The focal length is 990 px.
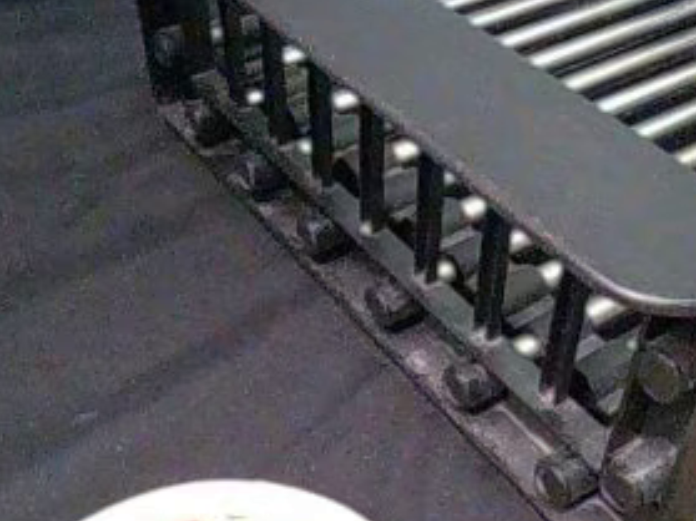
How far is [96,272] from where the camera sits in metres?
0.270

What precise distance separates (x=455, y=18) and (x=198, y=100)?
5.56 inches

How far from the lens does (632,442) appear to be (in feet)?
0.587

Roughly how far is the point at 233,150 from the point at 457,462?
0.131 meters

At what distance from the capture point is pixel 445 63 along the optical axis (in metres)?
0.176

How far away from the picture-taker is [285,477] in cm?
21.5

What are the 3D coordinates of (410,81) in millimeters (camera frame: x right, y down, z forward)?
(11, -30, 172)

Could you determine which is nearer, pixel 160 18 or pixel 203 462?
pixel 203 462

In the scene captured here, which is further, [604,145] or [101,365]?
[101,365]

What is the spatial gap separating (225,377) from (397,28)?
9.7 centimetres

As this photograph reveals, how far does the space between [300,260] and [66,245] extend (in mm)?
66

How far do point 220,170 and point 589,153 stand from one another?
16.4 cm

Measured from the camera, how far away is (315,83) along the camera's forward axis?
0.807 feet

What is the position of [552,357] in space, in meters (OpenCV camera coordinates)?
(0.042, 0.020, 0.196)

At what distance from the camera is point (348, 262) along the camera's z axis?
26.3cm

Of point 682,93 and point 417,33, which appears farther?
point 682,93

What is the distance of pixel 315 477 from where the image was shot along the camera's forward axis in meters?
0.215

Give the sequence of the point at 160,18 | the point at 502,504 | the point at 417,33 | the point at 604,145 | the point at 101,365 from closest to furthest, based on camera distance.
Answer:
the point at 604,145 < the point at 417,33 < the point at 502,504 < the point at 101,365 < the point at 160,18

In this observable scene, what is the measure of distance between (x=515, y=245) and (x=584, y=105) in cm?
9.6

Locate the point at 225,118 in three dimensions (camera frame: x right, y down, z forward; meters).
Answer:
(-0.036, -0.042, 0.305)

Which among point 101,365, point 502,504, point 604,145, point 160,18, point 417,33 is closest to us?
point 604,145

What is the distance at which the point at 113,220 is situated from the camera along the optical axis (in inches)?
11.30

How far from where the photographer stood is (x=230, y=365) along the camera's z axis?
9.54 inches
